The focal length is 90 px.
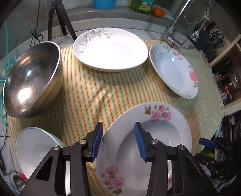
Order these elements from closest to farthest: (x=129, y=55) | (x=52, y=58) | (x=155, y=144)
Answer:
(x=155, y=144) → (x=52, y=58) → (x=129, y=55)

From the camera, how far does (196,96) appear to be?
0.755 ft

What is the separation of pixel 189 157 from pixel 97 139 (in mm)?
90

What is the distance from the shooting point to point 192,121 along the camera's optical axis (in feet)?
0.642

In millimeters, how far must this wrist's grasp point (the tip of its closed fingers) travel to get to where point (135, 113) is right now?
30

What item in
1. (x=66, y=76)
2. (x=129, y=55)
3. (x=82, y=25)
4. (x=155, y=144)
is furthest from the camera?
(x=82, y=25)

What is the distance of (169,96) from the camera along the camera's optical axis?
0.202 meters

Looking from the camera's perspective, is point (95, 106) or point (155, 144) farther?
point (95, 106)

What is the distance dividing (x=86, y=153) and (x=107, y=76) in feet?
0.500

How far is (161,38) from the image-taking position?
11.33 inches

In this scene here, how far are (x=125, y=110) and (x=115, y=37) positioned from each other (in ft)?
0.725

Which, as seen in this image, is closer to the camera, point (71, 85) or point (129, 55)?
point (71, 85)

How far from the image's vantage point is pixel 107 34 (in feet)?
0.758

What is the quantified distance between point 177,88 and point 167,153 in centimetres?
19.6

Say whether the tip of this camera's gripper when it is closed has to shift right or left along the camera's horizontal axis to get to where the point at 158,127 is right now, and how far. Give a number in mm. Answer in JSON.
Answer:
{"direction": "right", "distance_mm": 75}

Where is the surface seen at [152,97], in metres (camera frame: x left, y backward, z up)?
(-0.072, -0.191, 0.006)

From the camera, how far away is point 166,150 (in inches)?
2.66

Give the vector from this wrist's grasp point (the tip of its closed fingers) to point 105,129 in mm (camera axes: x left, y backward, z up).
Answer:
(24, -22, -15)

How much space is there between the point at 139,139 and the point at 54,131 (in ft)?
0.478

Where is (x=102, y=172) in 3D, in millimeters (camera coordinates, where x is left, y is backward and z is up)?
(25, -103, -105)

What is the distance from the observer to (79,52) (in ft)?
0.606

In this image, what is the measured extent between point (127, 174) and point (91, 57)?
255mm

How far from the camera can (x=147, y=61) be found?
22.4 centimetres

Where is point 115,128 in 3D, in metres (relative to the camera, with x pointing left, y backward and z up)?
(0.006, -0.128, -0.041)

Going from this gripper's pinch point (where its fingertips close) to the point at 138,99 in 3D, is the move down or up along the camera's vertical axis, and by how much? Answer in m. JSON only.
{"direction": "up", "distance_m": 0.035}

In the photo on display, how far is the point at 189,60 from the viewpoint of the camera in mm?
298

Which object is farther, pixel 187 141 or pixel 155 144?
pixel 187 141
